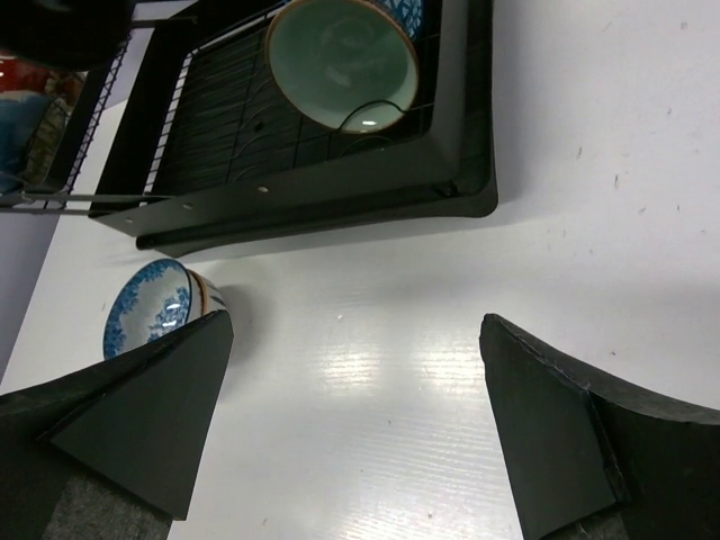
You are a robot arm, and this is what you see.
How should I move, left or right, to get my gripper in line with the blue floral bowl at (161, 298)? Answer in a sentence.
In the photo, the blue floral bowl at (161, 298) is found to the left of the gripper.
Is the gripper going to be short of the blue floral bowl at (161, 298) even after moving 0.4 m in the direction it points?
No
